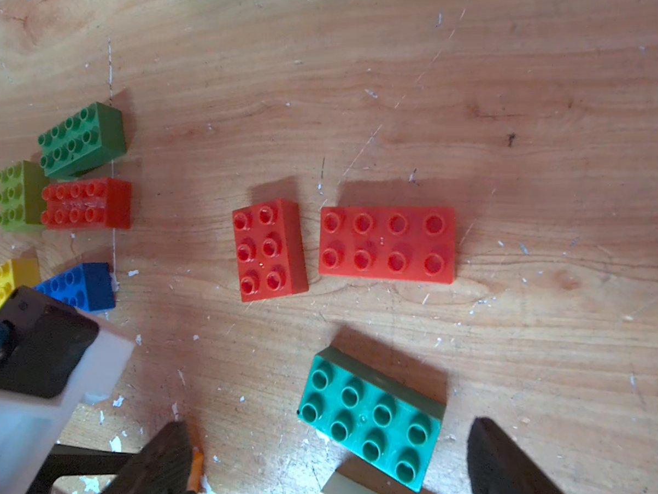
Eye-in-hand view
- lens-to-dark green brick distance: 0.169 meters
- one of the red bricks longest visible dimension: 0.063 meters
